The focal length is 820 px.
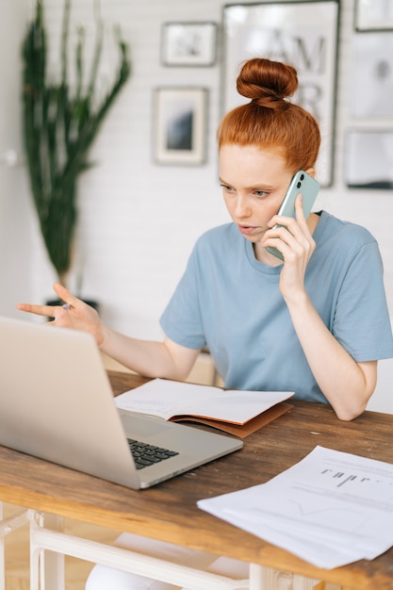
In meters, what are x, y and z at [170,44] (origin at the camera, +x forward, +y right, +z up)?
(4.63, -0.15, 1.41)

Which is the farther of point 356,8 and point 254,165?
point 356,8

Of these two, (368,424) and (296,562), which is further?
(368,424)

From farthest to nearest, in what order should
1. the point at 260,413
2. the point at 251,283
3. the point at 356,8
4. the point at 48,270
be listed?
1. the point at 48,270
2. the point at 356,8
3. the point at 251,283
4. the point at 260,413

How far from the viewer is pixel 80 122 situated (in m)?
4.67

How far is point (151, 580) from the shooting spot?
1.42 meters

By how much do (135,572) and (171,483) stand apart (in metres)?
0.16

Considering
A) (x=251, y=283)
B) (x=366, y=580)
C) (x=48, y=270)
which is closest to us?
(x=366, y=580)

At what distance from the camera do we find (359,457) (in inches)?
52.4

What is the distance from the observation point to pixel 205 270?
195cm

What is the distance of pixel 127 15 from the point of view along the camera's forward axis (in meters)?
4.72

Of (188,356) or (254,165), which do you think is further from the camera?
(188,356)

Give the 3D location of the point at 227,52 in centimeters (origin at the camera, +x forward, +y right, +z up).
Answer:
(450, 17, 133)

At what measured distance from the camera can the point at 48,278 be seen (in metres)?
5.19

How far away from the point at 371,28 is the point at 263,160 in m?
2.82

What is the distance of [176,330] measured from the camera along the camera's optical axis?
6.44 ft

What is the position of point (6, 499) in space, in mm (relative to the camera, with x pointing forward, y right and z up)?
(1200, -278, -298)

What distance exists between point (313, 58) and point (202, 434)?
3.29 m

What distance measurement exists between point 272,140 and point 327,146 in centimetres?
279

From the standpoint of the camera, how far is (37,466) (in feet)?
4.20

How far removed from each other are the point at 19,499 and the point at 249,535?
356 millimetres

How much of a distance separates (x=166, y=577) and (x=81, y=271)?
3961 mm

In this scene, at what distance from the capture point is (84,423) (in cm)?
115
